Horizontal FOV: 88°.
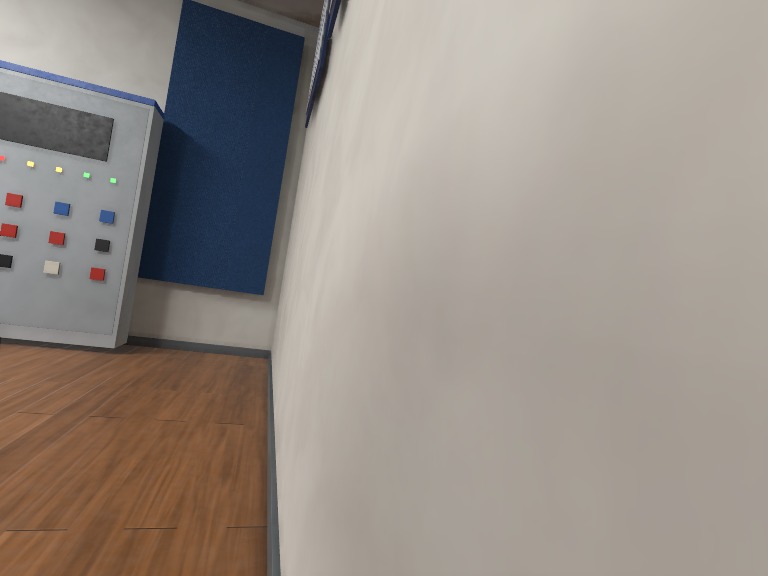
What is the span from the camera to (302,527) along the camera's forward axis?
77.5 centimetres

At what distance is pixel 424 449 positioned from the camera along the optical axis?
31.4cm

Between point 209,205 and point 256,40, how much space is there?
1.567m

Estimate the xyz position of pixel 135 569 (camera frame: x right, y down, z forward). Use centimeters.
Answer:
(-62.7, 71.0, 100.6)

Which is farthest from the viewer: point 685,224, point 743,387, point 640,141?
point 640,141

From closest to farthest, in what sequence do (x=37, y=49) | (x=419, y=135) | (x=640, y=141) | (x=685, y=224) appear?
(x=685, y=224)
(x=640, y=141)
(x=419, y=135)
(x=37, y=49)

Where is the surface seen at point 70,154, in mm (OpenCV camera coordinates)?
(-2321, -988, 2951)

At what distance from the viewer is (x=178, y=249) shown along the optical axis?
3491 millimetres

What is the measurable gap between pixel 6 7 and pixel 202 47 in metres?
1.470

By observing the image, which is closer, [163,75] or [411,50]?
[411,50]

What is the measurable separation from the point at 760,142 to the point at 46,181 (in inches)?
152.52

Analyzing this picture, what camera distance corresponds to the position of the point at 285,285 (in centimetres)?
306.3

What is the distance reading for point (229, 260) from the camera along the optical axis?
361.1 cm

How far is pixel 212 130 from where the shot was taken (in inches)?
139.39

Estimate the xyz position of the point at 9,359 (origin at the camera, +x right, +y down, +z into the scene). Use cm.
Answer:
(-240.1, 45.8, 255.5)

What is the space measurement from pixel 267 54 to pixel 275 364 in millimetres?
2846

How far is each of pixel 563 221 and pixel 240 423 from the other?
86.21 inches

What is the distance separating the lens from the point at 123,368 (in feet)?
9.022

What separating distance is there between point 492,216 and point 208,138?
12.680 ft

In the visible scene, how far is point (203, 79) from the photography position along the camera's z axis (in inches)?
138.13

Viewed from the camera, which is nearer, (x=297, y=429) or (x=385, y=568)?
(x=385, y=568)

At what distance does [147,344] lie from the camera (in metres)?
3.525

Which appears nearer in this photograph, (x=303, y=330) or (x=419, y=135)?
(x=419, y=135)
